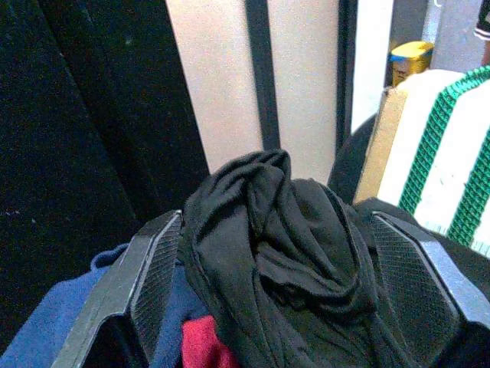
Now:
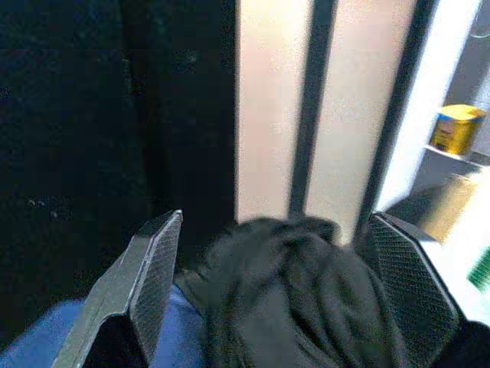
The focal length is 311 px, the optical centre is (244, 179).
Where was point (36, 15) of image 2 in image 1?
out of view
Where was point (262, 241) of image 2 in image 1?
[220, 181]
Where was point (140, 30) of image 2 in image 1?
[66, 22]
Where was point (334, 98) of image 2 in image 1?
[285, 59]
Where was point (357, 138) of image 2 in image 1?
[317, 93]
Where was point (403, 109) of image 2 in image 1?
[353, 55]
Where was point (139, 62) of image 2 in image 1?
[75, 55]
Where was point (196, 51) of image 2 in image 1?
[129, 33]
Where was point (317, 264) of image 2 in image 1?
[274, 188]
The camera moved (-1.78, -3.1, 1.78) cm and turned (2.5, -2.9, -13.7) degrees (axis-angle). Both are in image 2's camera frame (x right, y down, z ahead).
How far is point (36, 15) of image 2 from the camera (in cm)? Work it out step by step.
Same point in image 1: out of view, so can't triangulate
Depth ≈ 26.1 cm
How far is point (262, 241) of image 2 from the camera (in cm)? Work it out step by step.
Same point in image 1: (220, 181)
Lens distortion: small
With the camera's turn undone = (220, 181) rotated by (-2.5, 2.9, 13.7) degrees = (234, 191)
Disparity in y = 191 - 241 = -50 px
Pixels from centre = 191 - 179 = 12 px
Depth = (focal length * move down - pixels from centre * move ahead) / disparity = (311 * (-3.1) - 12 * 1.78) / (-50) = (-964.1 - 21.36) / (-50) = -985.46 / (-50) = 19.7 cm
